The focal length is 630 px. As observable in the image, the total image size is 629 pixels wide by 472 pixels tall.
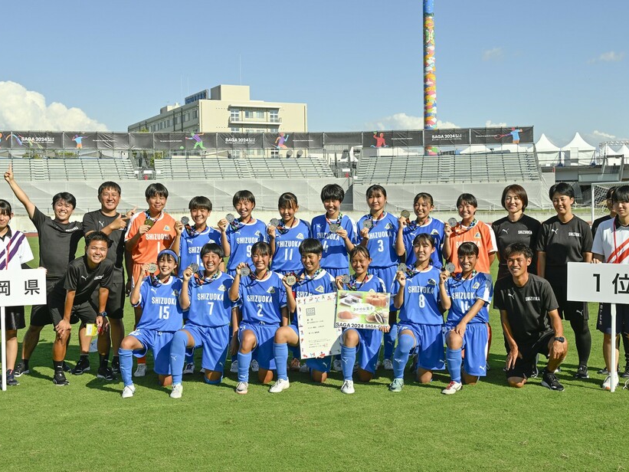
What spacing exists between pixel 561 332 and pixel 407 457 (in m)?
2.35

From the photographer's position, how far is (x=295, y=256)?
6589mm

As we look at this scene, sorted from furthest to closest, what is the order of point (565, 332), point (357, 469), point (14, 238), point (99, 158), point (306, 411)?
1. point (99, 158)
2. point (565, 332)
3. point (14, 238)
4. point (306, 411)
5. point (357, 469)

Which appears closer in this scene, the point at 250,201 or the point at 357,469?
the point at 357,469

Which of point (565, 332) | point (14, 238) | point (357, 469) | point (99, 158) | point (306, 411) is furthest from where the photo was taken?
point (99, 158)

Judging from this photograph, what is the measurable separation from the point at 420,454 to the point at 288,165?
4118 cm

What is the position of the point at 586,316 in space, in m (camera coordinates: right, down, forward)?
(2.65, 0.79, 6.14)

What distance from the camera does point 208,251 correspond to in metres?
6.02

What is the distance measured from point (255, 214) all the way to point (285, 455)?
2969cm

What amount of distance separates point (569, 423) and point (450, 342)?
1.26 metres

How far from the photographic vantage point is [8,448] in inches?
172

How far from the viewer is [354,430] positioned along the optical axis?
4.66 m

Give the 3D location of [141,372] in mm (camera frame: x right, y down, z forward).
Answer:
(-1758, 1381, 6367)

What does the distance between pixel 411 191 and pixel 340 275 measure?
1395 inches

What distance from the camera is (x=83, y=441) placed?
4.48m

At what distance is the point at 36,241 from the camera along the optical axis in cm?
2672

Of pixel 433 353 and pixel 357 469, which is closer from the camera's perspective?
pixel 357 469

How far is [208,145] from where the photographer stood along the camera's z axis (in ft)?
150

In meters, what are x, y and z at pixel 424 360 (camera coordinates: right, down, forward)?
(1.03, 1.17, 5.93)

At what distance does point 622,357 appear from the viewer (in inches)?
270

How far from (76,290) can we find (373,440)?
3.29 metres

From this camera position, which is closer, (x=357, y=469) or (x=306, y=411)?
(x=357, y=469)

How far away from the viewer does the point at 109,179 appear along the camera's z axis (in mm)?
39664
